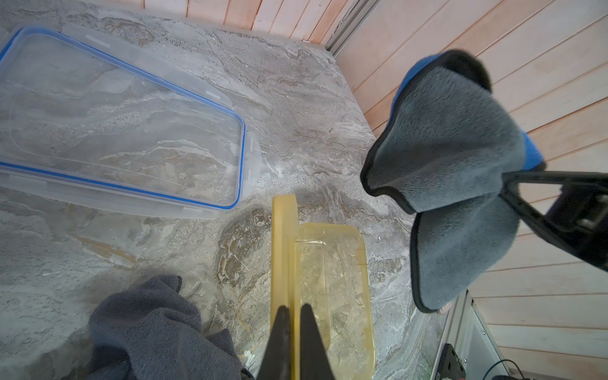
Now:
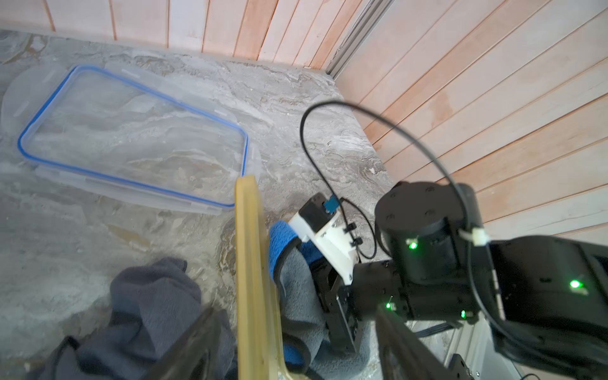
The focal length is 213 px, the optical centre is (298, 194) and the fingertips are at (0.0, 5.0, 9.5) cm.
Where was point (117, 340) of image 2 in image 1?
out of view
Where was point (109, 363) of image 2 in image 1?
out of view
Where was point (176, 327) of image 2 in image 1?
[177, 375]
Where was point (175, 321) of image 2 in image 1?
[174, 366]
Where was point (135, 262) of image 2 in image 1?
[118, 282]
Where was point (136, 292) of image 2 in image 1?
[124, 332]
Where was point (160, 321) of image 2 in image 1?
[156, 371]
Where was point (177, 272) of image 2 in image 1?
[171, 296]
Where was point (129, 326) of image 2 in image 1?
[116, 367]
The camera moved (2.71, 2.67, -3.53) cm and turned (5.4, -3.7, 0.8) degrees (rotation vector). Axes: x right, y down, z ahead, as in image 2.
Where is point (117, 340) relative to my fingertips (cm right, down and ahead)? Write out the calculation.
Match in image 1: out of view, so can't triangulate
Depth by eye: about 17.4 cm
Right of the camera: about -14.9 cm
Down from the camera: about 11.2 cm
Offset = (right, down, depth) - fingertips = (-14.9, 11.2, 17.4) - (0.0, 5.0, 9.5) = (-14.9, 6.2, 7.9) cm
Between the fingers? no
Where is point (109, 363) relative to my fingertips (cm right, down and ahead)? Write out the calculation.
Match in image 1: out of view, so can't triangulate
Depth by eye: about 16.2 cm
Right of the camera: about -14.5 cm
Down from the camera: about 12.1 cm
Offset = (right, down, depth) - fingertips = (-14.5, 12.1, 16.2) - (0.0, 5.0, 9.5) = (-14.5, 7.1, 6.7) cm
Between the fingers? no
